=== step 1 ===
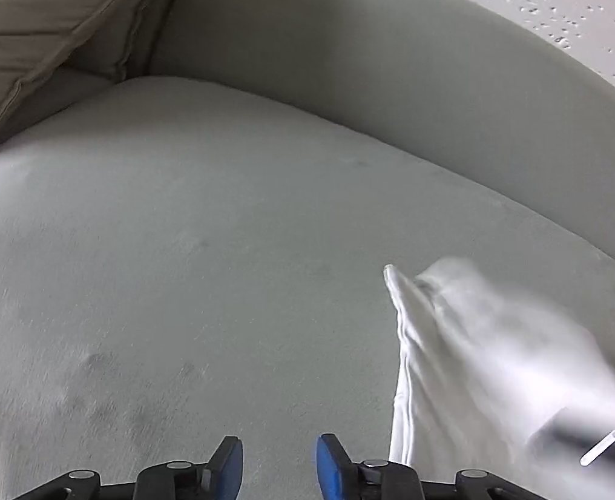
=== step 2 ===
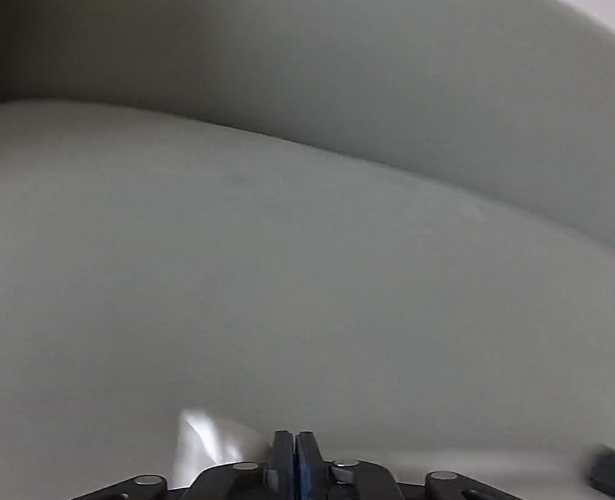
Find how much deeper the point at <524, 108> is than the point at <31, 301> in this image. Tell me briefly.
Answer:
It's 26.4 centimetres farther away.
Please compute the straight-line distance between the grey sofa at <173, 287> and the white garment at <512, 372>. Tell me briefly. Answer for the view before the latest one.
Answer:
About 25.4 centimetres, straight-line.
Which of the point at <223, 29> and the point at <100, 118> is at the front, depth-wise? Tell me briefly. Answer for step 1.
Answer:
The point at <100, 118> is nearer the lens.
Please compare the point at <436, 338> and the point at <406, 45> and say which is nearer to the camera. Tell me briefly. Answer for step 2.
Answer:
That would be the point at <436, 338>.
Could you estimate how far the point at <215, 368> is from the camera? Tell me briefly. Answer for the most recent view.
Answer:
The depth is 14.5 centimetres.
